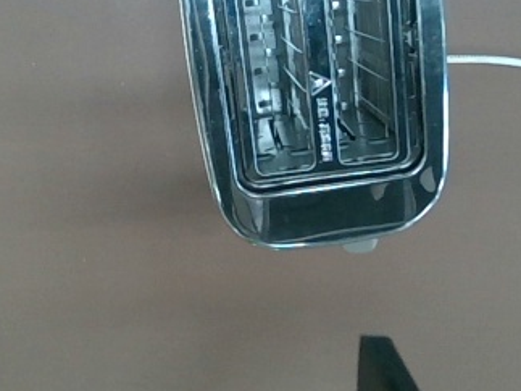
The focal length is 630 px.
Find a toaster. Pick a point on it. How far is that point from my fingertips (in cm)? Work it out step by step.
Where the fingertips would meet: pixel (180, 349), depth ≈ 16.4 cm
Toaster: pixel (312, 31), depth ≈ 37.1 cm
Forward = object depth − fingertip depth = 37.1 − 16.4 = 20.7 cm
Right of the fingertips ≈ 6.4 cm
Down from the fingertips ≈ -11.3 cm
Total distance = √(forward² + right² + down²) = √(20.7² + 6.4² + (-11.3)²) = 24.4 cm
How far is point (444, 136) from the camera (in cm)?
38.8
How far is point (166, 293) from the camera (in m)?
0.60
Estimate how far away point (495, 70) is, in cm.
56.0
